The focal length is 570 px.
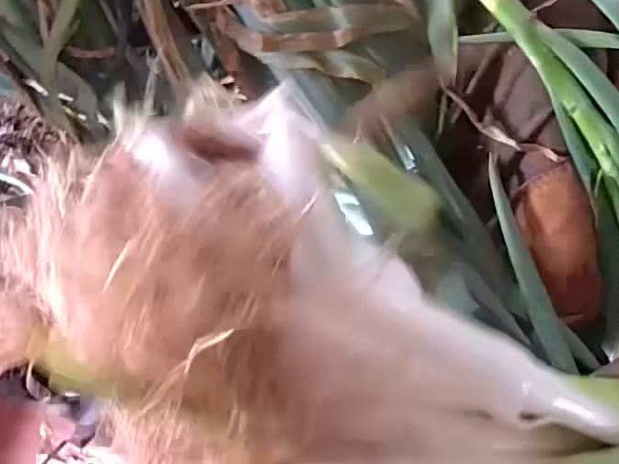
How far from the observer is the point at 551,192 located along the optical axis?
43.8cm

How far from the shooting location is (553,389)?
242 millimetres

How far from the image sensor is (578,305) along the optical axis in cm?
43.8

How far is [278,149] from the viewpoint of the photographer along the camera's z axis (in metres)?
0.19

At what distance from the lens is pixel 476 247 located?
0.47m

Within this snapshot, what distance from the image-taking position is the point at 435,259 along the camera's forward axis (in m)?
0.45

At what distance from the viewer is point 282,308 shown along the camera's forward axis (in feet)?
0.59

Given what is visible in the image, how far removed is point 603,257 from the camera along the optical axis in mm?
453

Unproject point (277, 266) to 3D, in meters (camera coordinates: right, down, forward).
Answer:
(-0.010, 0.011, 0.175)

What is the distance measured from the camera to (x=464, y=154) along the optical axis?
48.9cm
